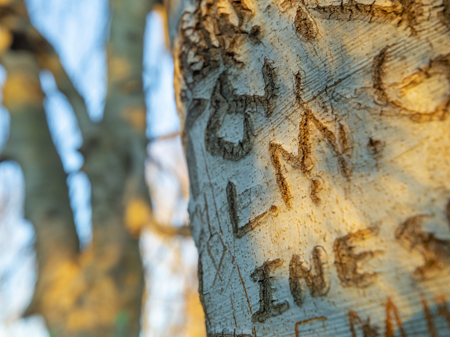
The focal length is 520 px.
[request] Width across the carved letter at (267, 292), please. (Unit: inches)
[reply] 1
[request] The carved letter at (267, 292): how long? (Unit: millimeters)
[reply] 48
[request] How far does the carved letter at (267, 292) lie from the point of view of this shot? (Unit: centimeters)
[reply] 43
